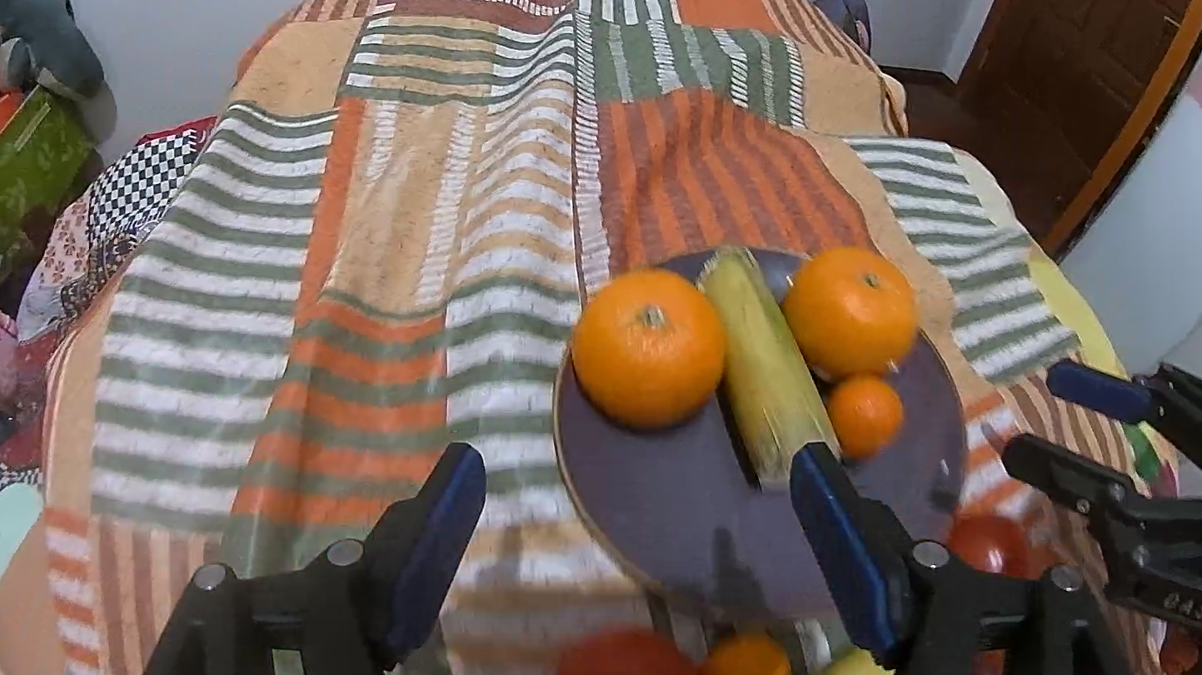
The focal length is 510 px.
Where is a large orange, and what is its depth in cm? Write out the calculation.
Pixel: (650, 341)
Edge pixels: (595, 404), (703, 295)
Span in pixels = sqrt((703 - 595)^2 + (404 - 295)^2) = 153 px
True span: about 6.2 cm
Distance = focal length * true span / span in pixels = 510 * 6.2 / 153 = 20.7 cm
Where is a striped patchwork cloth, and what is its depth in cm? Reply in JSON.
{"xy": [474, 131], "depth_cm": 33.5}
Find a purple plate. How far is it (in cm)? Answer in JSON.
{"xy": [673, 503], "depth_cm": 19.6}
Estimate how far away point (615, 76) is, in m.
0.373
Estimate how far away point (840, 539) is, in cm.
8.2
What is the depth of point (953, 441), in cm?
20.6
